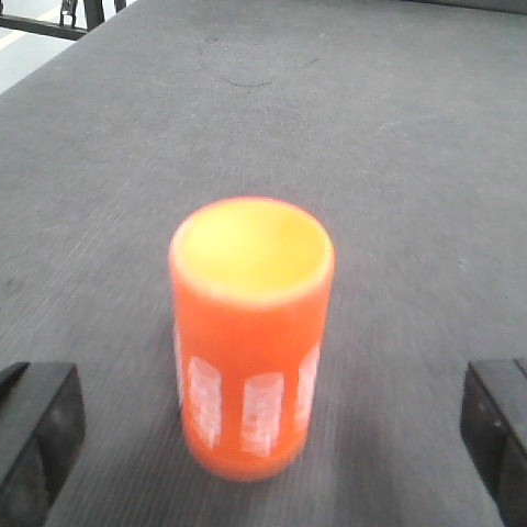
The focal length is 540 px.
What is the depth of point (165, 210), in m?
0.27
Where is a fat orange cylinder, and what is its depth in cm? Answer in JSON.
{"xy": [250, 258], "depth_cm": 13.3}
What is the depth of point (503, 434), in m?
0.09
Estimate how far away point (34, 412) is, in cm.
9.4
